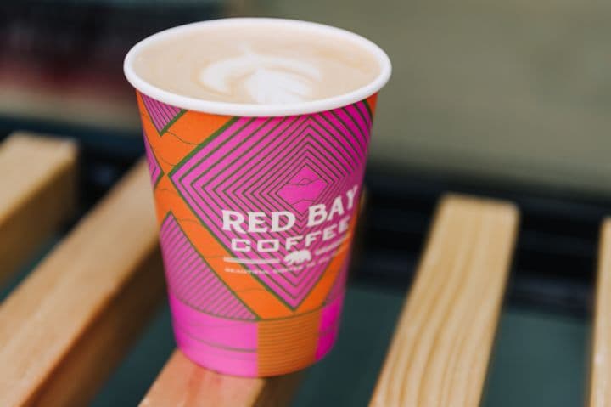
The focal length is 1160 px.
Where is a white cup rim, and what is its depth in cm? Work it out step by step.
Pixel: (258, 107)
Edges: (126, 74), (390, 71)
Apparent span = √((390 - 126)² + (74 - 71)²) = 264 px
Real span ≈ 8.1 cm
Distance = focal length × real span / apparent span = 1160 × 8.1 / 264 = 35.6 cm
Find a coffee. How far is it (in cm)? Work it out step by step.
Pixel: (255, 65)
Edges: (133, 63), (379, 66)
Apparent span = √((379 - 133)² + (66 - 63)²) = 246 px
Real span ≈ 8.3 cm
Distance = focal length × real span / apparent span = 1160 × 8.3 / 246 = 39.1 cm
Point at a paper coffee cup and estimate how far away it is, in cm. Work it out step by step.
Pixel: (256, 215)
Edges: (254, 375), (261, 19)
Apparent span = √((261 - 254)² + (375 - 19)²) = 356 px
Real span ≈ 11.6 cm
Distance = focal length × real span / apparent span = 1160 × 11.6 / 356 = 37.8 cm
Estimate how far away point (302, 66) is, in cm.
39.4
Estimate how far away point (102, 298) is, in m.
0.44
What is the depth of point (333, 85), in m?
0.38
